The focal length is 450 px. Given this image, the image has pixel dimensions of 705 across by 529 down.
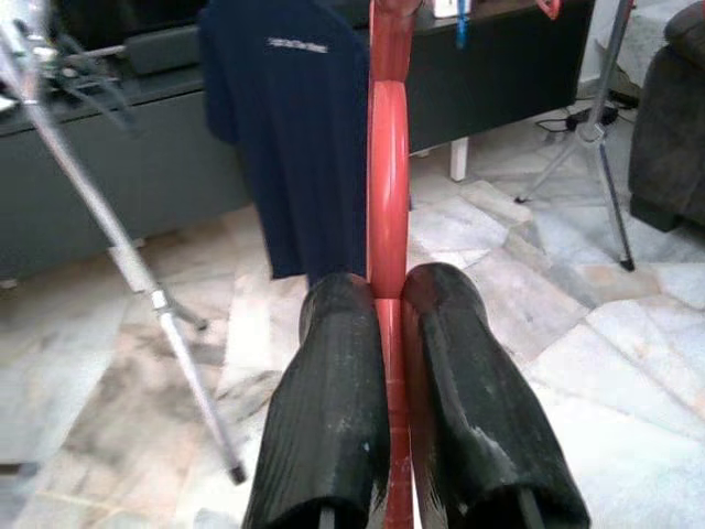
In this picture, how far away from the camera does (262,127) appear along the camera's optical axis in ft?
2.34

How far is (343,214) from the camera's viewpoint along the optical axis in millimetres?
737

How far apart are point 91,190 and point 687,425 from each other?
104.3 centimetres

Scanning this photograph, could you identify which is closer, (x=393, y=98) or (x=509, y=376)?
(x=509, y=376)

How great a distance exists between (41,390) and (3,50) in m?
0.79

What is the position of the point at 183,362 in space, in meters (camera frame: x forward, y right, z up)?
(0.754, -0.296, -0.170)

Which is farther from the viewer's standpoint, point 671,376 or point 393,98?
point 671,376

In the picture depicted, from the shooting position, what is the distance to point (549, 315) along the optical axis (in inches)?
39.29

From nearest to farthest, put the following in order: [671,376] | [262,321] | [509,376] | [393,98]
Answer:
[509,376], [393,98], [671,376], [262,321]

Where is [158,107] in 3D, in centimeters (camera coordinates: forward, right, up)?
(88.3, -39.7, 30.9)

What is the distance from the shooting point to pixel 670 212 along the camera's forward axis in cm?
112.9

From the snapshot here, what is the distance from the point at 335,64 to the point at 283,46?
0.265ft

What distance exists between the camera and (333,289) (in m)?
0.09

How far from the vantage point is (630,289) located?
103.2cm

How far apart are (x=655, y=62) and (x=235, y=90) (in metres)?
0.96

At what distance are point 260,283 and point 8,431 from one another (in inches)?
24.05

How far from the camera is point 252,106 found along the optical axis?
0.69 meters

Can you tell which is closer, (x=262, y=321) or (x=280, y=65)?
(x=280, y=65)

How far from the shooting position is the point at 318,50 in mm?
592

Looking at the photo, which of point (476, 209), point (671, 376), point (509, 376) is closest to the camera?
point (509, 376)

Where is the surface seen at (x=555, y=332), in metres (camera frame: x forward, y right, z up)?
(0.961, 0.431, -0.152)

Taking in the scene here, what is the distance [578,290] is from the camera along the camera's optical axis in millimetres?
1047

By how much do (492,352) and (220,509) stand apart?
2.737ft
